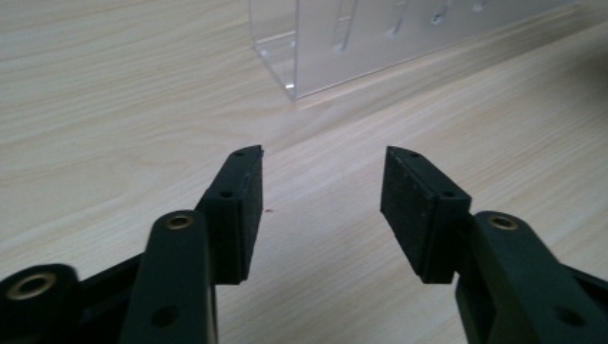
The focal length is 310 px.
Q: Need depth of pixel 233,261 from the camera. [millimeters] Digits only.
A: 82
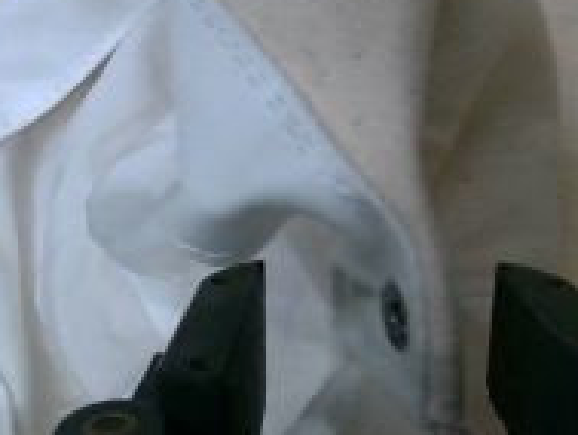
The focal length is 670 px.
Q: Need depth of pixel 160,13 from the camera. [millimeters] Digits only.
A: 188
